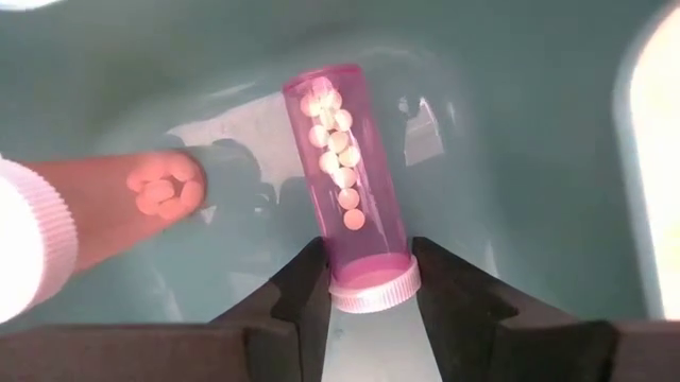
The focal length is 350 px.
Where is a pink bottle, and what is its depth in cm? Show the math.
Pixel: (374, 265)
Edge pixels: (323, 68), (381, 309)
Span in pixels = √((381 - 323)² + (309 - 68)²) = 248 px
Physical span ≈ 6.7 cm
Depth = focal length · physical span / span in pixels = 350 · 6.7 / 248 = 9.5 cm
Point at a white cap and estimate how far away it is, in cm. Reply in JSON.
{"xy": [38, 237], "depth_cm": 5.0}
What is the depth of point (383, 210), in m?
0.096
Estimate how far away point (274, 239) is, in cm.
12.1
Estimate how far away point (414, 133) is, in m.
0.120
